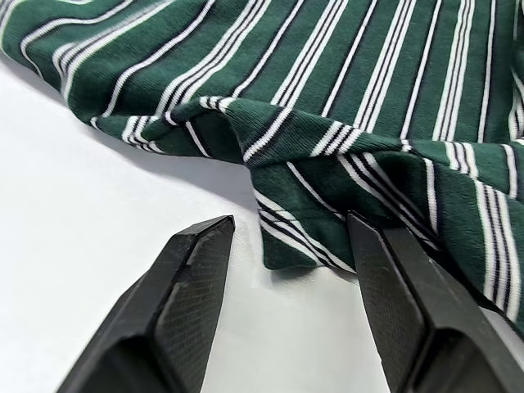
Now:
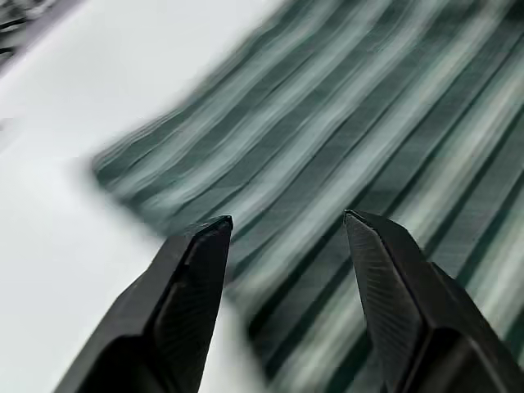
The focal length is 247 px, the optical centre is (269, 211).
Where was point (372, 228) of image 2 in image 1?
on the gripper
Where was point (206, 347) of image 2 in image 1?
on the gripper
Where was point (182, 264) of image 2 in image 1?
on the gripper
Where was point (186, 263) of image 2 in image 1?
on the gripper
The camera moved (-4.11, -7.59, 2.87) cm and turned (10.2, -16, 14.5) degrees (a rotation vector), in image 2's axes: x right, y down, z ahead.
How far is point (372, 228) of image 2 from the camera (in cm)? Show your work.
Same point in image 1: it moves with the camera, so can't triangulate
Depth by eye ≈ 7.6 cm
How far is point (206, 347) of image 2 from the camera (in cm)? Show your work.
Same point in image 1: it moves with the camera, so can't triangulate
Depth by eye ≈ 7.4 cm
